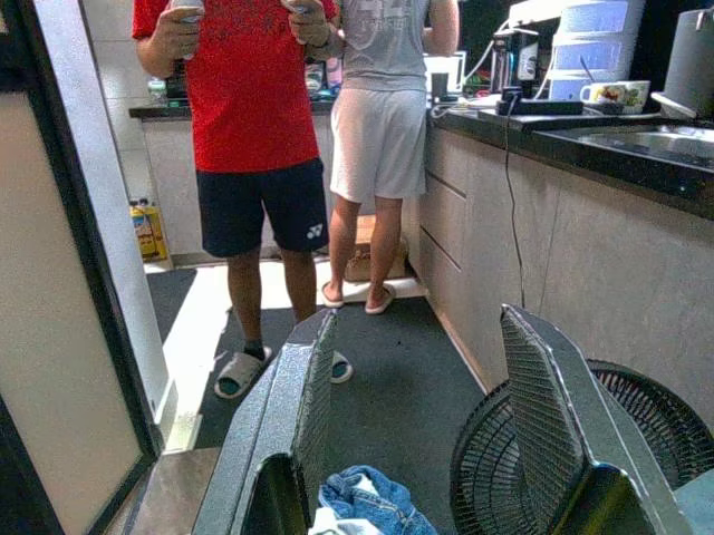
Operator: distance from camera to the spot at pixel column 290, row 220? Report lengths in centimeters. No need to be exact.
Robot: 127 cm
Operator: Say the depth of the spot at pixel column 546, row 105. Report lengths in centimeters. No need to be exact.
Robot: 112 cm
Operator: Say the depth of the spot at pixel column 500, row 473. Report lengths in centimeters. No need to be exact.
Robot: 60 cm
